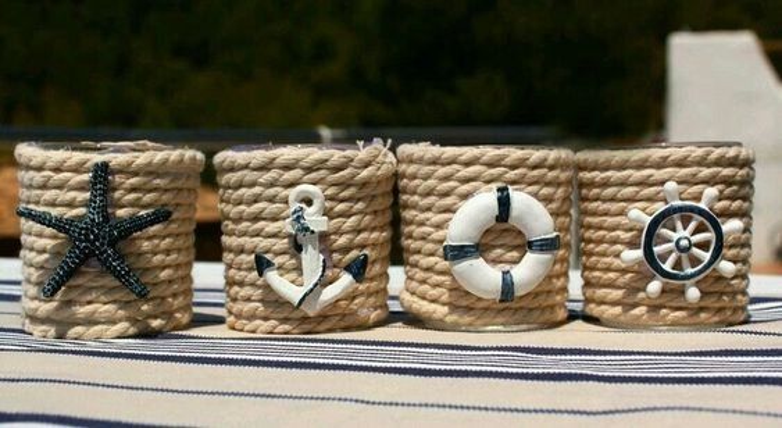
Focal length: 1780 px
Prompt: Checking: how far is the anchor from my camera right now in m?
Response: Roughly 0.763 m from the viewpoint.

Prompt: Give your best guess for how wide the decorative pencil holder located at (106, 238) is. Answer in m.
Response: Approximately 0.083 m.

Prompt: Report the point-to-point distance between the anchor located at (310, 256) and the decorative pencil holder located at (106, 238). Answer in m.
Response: Best guess: 0.087 m.

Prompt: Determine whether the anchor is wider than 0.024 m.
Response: Yes.

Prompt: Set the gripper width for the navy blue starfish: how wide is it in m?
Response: Close to 0.062 m.

